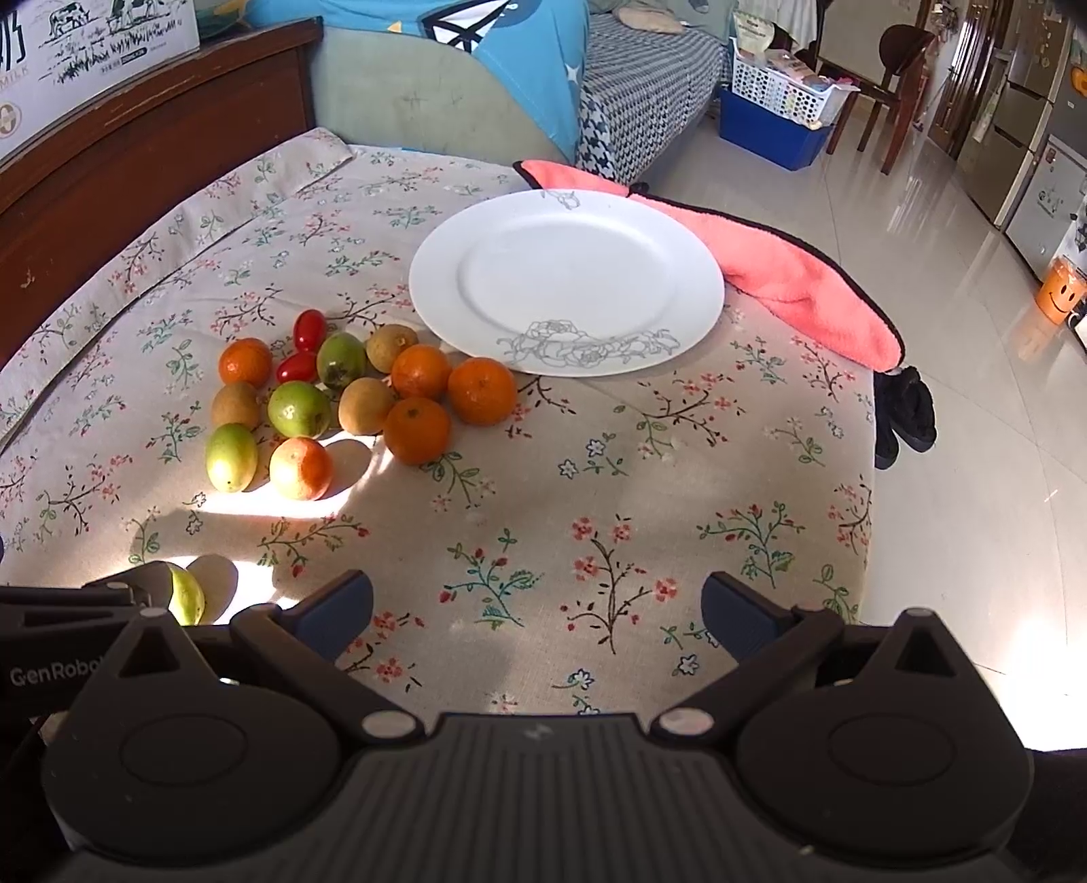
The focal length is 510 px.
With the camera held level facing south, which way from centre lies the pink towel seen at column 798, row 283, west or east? West.
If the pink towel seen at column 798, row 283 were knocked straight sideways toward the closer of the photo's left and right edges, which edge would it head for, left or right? Right.
